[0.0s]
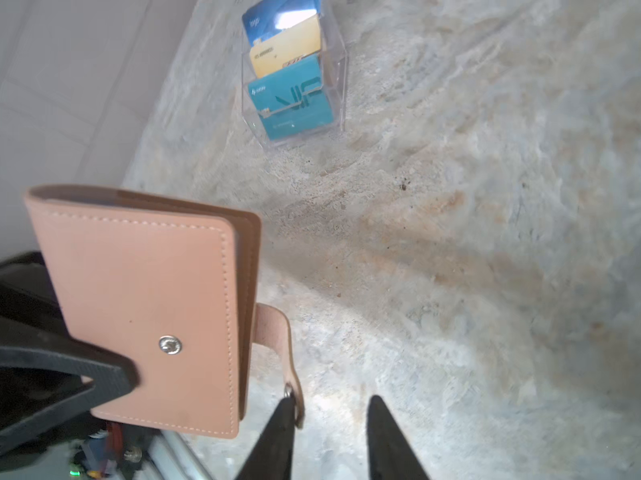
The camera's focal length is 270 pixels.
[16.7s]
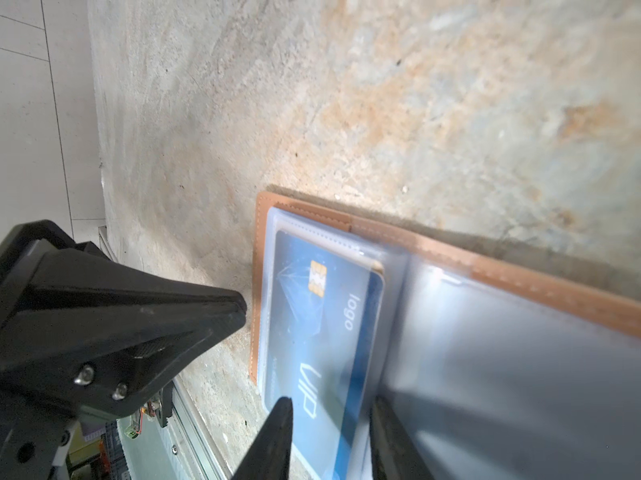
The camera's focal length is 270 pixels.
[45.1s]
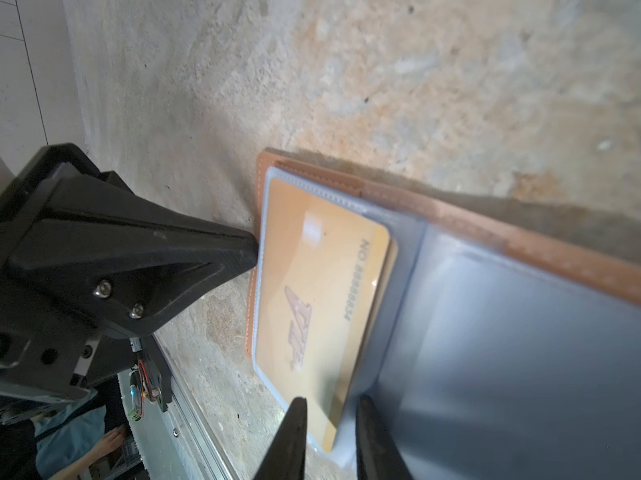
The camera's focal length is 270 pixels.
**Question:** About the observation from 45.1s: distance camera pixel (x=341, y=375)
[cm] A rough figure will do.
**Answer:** roughly 9 centimeters

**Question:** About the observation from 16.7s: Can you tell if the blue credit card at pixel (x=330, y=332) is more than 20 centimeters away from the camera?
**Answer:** no

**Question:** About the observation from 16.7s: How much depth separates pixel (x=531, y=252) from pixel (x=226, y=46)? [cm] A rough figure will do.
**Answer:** roughly 9 centimeters

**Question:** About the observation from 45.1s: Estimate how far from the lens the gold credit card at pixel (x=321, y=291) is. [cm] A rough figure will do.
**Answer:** roughly 9 centimeters

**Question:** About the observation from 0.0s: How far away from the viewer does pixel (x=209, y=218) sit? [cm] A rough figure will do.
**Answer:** roughly 9 centimeters

